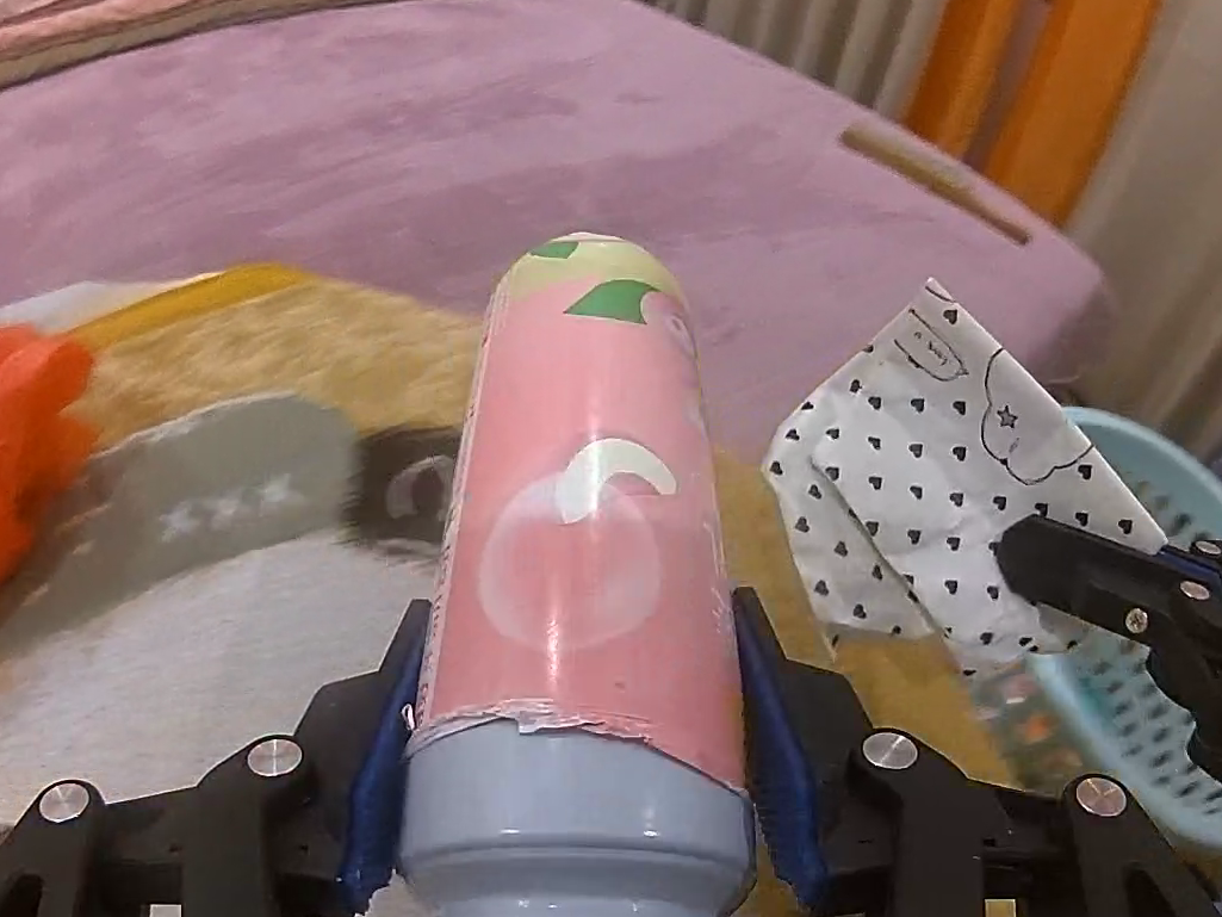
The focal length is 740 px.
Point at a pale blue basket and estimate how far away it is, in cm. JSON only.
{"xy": [1099, 689], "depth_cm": 41.6}
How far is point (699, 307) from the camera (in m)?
0.658
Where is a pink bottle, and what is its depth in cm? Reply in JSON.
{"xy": [576, 830], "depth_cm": 7.0}
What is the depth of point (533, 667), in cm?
8.1
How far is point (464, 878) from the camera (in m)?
0.070
